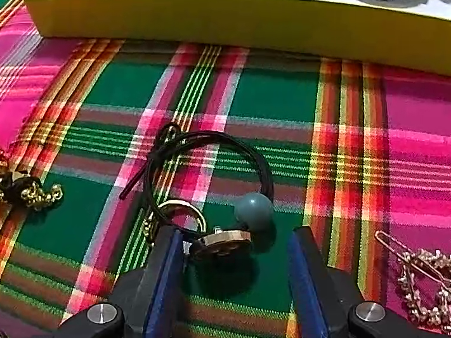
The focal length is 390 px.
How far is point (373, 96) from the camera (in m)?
0.166
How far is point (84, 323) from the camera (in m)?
0.073
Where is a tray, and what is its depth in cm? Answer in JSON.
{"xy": [296, 6], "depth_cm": 16.7}
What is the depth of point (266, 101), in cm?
17.2
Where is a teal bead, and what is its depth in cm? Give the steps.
Pixel: (254, 212)
Endpoints: (240, 197), (269, 226)
Size in pixels = √((269 - 240)² + (226 - 197)²) = 41 px
Real size ≈ 1.4 cm
Depth = focal length × real size / size in pixels = 390 × 1.4 / 41 = 13.3 cm
